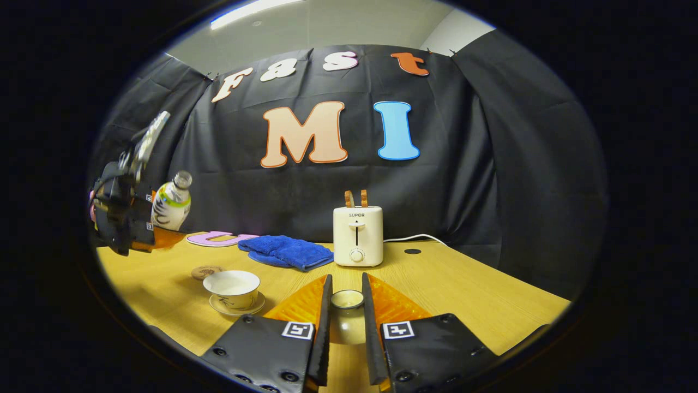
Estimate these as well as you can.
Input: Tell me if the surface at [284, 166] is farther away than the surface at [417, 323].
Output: Yes.
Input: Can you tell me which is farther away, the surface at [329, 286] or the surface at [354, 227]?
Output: Between the surface at [329, 286] and the surface at [354, 227], the one lying at greater depth is the surface at [354, 227].
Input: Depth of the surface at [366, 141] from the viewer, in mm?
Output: The surface at [366, 141] lies at roughly 680 mm from the camera.
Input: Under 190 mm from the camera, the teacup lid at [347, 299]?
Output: Yes.
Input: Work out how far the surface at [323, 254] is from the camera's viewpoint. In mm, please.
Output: Measured from the camera, the surface at [323, 254] is 490 mm away.
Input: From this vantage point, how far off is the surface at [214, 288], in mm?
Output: The surface at [214, 288] appears at a camera distance of 167 mm.
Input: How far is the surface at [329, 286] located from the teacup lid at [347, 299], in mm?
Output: The estimated distance from the teacup lid at [347, 299] to the surface at [329, 286] is 19 mm.
